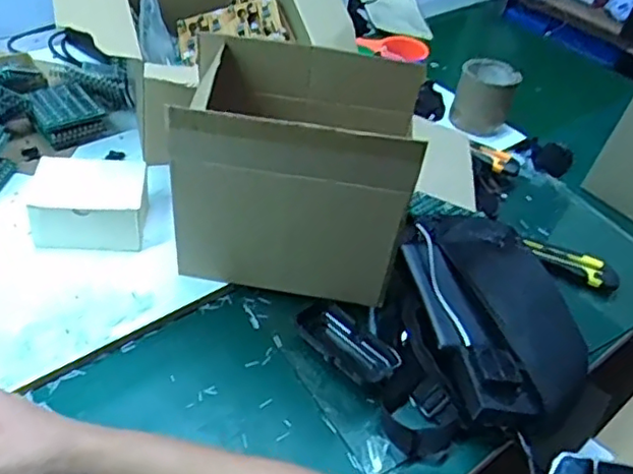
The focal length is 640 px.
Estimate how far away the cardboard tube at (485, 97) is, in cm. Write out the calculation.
Opposite edges: (496, 59), (471, 134)
Actual size ≈ 11.9 cm
Apparent size = √((496 − 471)² + (134 − 59)²) = 79 px
Distance from the camera = focal length × actual size / apparent size = 640 × 11.9 / 79 = 96.4 cm
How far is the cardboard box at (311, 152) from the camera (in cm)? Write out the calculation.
Opposite edges: (299, 43), (300, 295)
Actual size ≈ 26.1 cm
Apparent size = √((300 − 299)² + (295 − 43)²) = 252 px
Distance from the camera = focal length × actual size / apparent size = 640 × 26.1 / 252 = 66.3 cm
